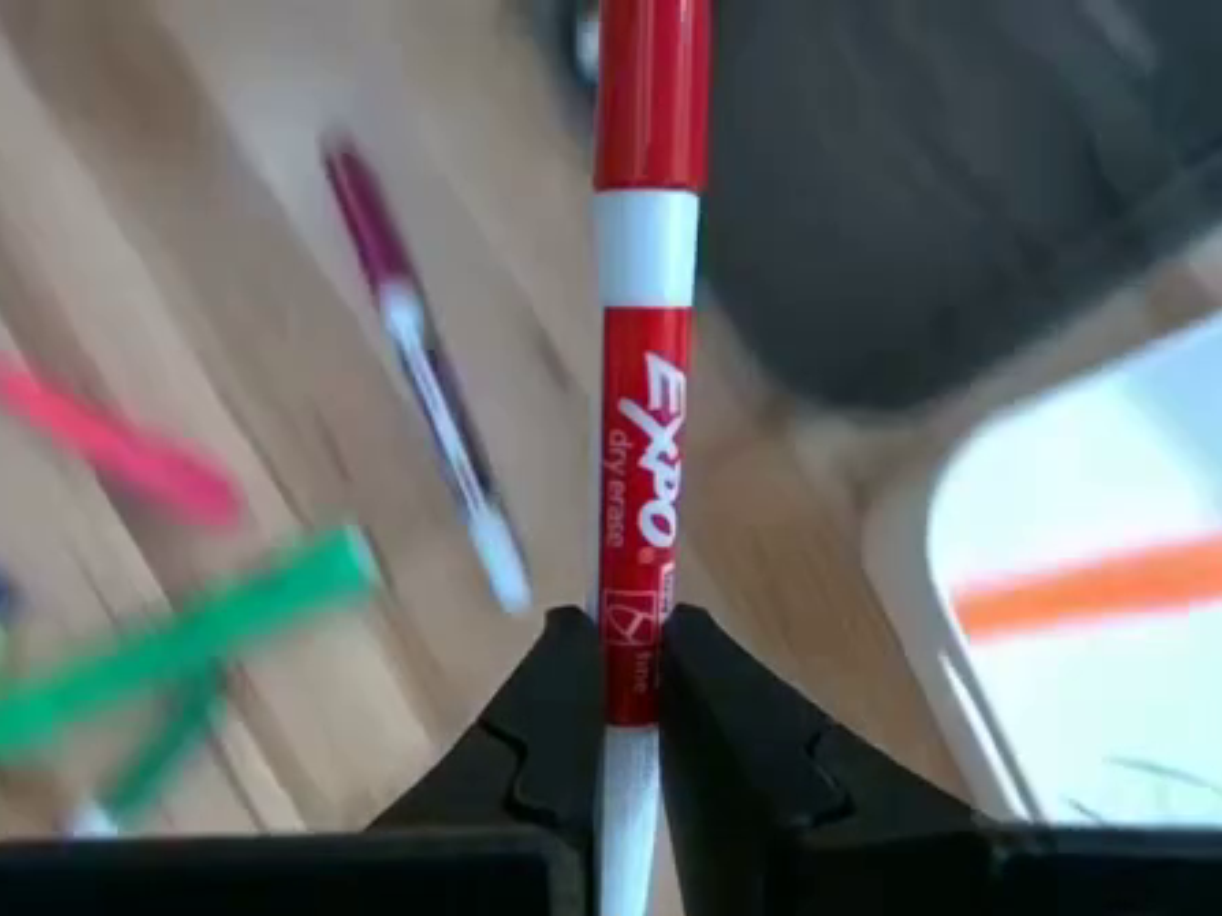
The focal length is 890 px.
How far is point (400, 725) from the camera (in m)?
0.25
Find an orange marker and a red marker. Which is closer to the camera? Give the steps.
Orange marker: pixel (1108, 583), depth ≈ 22.5 cm
Red marker: pixel (646, 408), depth ≈ 8.7 cm
Depths: 8.7 < 22.5
Answer: red marker
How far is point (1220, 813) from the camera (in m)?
0.22
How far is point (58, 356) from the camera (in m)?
0.26
